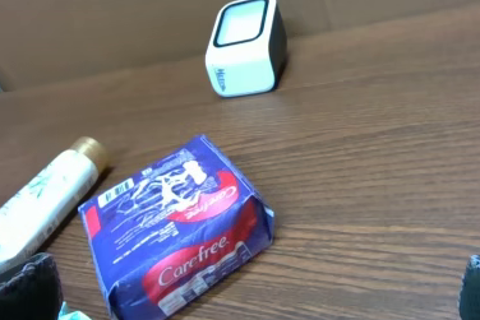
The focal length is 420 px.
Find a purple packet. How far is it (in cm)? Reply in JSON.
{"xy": [180, 223], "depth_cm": 29.5}
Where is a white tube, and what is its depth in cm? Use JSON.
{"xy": [10, 236], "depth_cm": 38.3}
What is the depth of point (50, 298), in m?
0.091
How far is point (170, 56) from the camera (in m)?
0.777
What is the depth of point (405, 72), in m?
0.468
